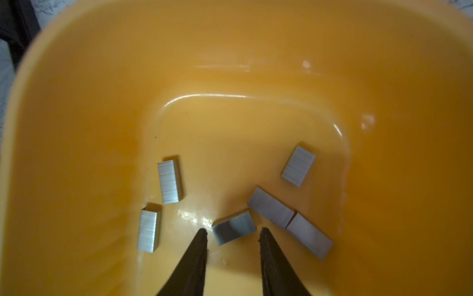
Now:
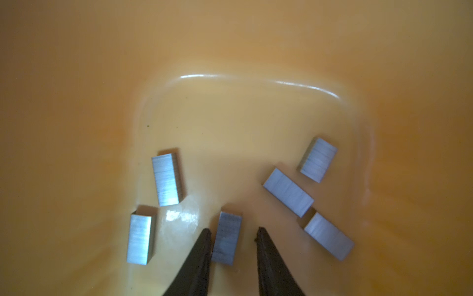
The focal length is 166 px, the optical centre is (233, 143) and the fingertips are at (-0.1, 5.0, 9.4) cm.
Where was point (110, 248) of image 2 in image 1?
[123, 237]
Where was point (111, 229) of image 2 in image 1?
[125, 221]
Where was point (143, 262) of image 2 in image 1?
[150, 250]
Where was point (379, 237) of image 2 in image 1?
[353, 237]
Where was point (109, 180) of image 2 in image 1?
[123, 181]
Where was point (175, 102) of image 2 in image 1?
[176, 116]
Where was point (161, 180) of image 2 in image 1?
[165, 182]
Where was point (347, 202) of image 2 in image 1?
[327, 205]
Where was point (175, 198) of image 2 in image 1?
[175, 197]
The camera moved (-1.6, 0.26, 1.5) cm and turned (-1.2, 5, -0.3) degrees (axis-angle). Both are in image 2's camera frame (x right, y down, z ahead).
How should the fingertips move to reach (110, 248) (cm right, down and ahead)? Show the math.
Same point in image 1: (123, 237)
Lens distortion: small
Corrected for the turn = (123, 237) rotated by (1.2, -5, 0.3) degrees = (102, 238)
Disparity in y = 238 - 248 = -10 px
Pixels from centre = 238 - 143 = 95 px
Depth = (focal length × move down - pixels from centre × move ahead) / disparity = (166 × 0.26 - 95 × 1.5) / (-10) = (43.16 - 142.5) / (-10) = -99.34 / (-10) = 9.9 cm
Right of the camera ≈ -7.4 cm
Down from the camera ≈ 5.8 cm
Offset = (right, down, depth) - fingertips = (-7.4, 5.8, 9.9) - (-0.1, 5.0, 9.4) = (-7.3, 0.8, 0.5) cm
Between the fingers? no
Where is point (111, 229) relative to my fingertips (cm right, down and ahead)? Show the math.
Same point in image 1: (125, 221)
Lens distortion: small
Corrected for the turn = (125, 221) rotated by (1.2, -5, 0.3) degrees = (104, 221)
Disparity in y = 221 - 229 = -8 px, too small to triangulate
Estimated depth ≈ 9.2 cm
Right of the camera ≈ -6.8 cm
Down from the camera ≈ 4.5 cm
Offset = (right, down, depth) - fingertips = (-6.8, 4.5, 9.2) - (-0.1, 5.0, 9.4) = (-6.7, -0.5, -0.2) cm
Between the fingers? no
